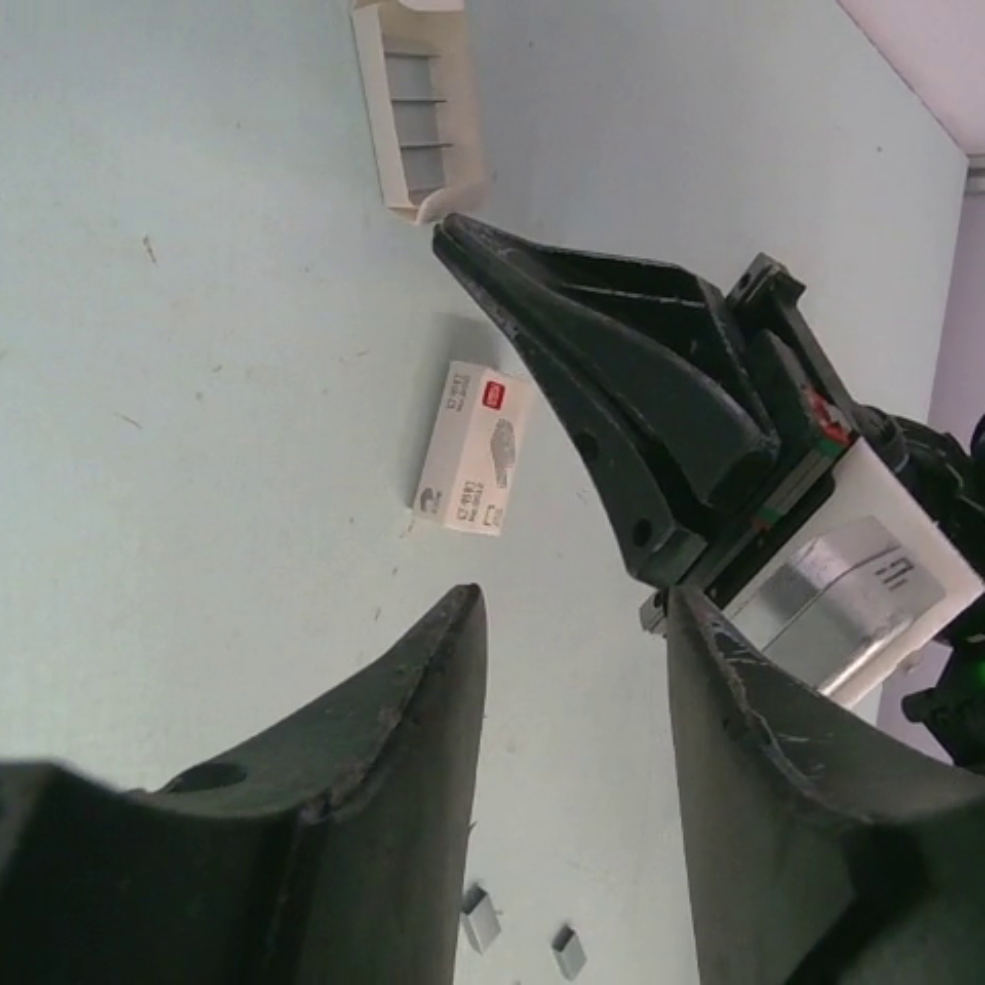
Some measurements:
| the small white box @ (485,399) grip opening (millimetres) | 29 |
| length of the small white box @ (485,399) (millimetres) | 53 |
